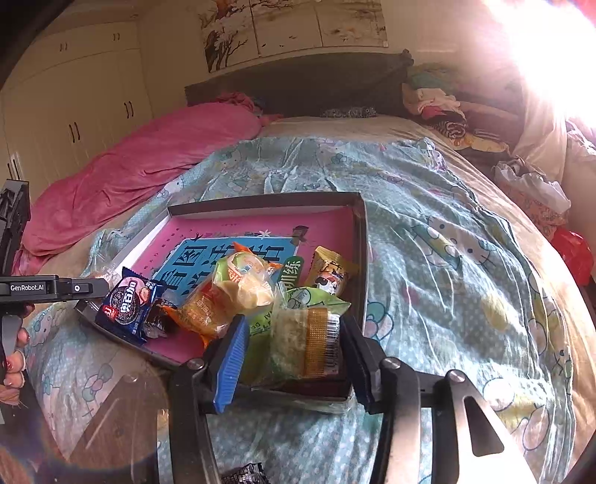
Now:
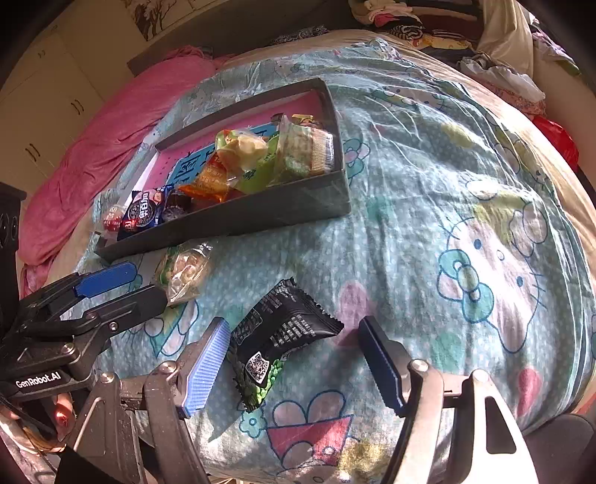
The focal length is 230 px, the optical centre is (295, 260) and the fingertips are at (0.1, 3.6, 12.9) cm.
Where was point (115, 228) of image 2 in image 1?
[96, 306]
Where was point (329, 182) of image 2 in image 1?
[323, 403]
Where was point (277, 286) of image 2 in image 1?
[243, 471]
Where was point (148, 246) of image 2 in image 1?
[123, 347]
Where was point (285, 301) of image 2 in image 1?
out of view
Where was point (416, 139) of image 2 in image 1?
[448, 316]
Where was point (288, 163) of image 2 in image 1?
[276, 361]
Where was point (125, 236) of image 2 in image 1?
[102, 322]
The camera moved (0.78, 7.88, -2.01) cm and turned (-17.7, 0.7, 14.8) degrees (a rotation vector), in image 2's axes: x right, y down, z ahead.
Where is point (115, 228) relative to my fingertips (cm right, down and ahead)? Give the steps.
Same point in image 1: (96, 306)
Lens distortion: too large to triangulate
Depth ≈ 20.0 cm
Right of the camera ≈ -20.5 cm
Down from the camera ≈ -3.7 cm
Offset = (right, down, depth) - fingertips = (-20.5, -3.7, 20.0) - (0.1, 3.6, 12.9) = (-20.6, -7.3, 7.1) cm
Between the fingers? no
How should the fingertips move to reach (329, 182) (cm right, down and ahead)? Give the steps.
Same point in image 1: (323, 403)
Lens distortion: too large to triangulate
Depth ≈ 13.3 cm
Right of the camera ≈ 2.1 cm
Down from the camera ≈ -4.7 cm
Offset = (right, down, depth) - fingertips = (2.1, -4.7, 13.3) - (0.1, 3.6, 12.9) = (2.0, -8.3, 0.4) cm
Between the fingers? no
